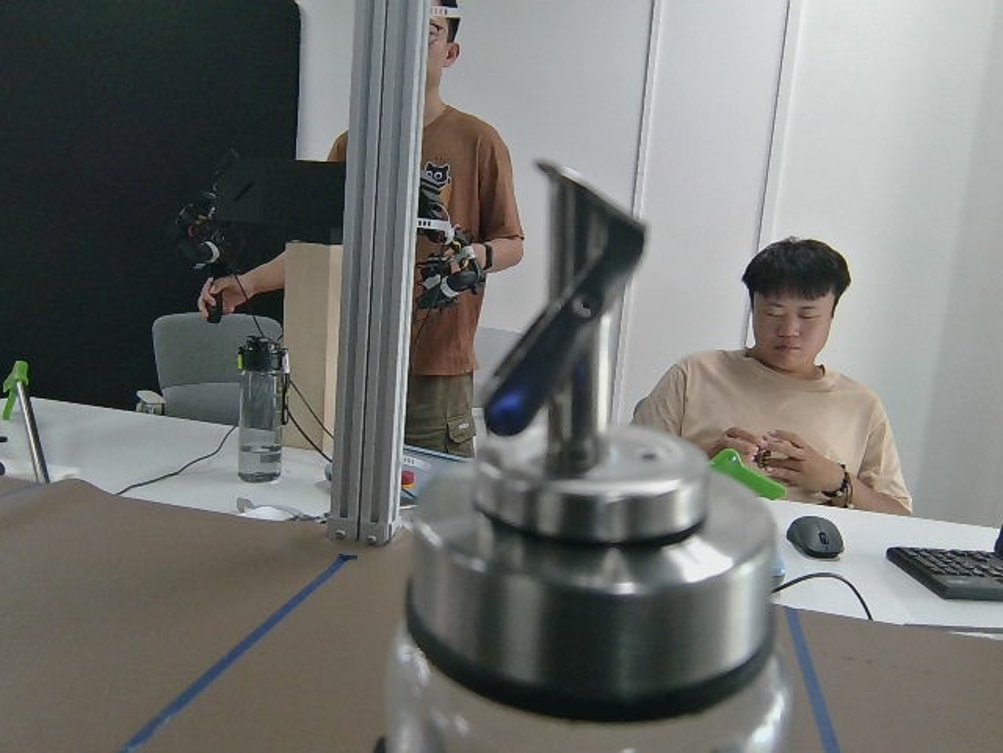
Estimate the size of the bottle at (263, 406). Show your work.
Physical size ~ 23.7 cm
Edges: (263, 338), (263, 480)
Apparent size = 480 - 338 = 142 px
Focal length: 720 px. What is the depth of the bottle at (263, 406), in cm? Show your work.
Distance from the camera = focal length * physical size / apparent size = 720 * 23.7 / 142 = 120.2 cm
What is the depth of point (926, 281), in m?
2.321
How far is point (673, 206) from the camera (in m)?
2.457
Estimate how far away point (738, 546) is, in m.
0.240
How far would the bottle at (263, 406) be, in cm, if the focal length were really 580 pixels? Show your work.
Distance from the camera = focal length * physical size / apparent size = 580 * 23.7 / 142 = 96.8 cm
